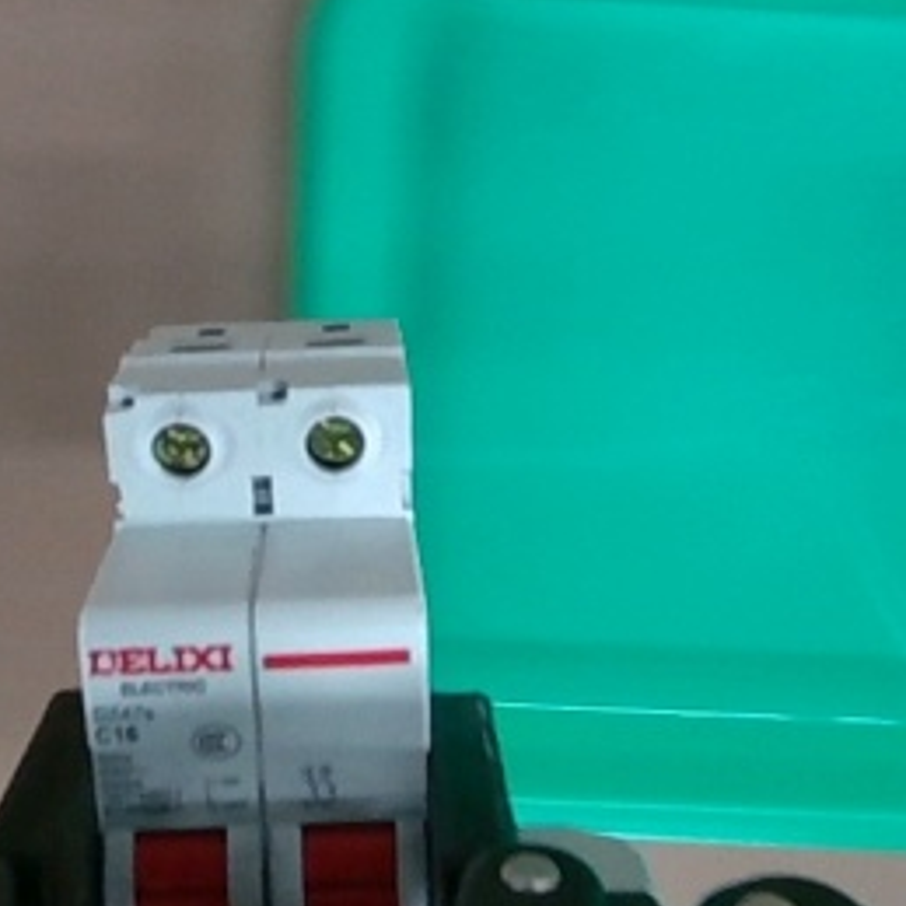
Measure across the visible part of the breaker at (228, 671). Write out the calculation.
Actual size ~ 3.5 cm
Endpoints: (85, 679), (424, 662)
Size in pixels = sqrt((424 - 85)**2 + (679 - 662)**2) = 339 px
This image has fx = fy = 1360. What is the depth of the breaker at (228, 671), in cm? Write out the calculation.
Depth = focal length * actual size / size in pixels = 1360 * 3.5 / 339 = 14.0 cm
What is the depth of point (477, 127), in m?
0.350
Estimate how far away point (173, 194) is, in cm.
35.8
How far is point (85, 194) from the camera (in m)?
0.358
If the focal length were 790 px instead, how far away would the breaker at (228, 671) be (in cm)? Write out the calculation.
Depth = focal length * actual size / size in pixels = 790 * 3.5 / 339 = 8.2 cm
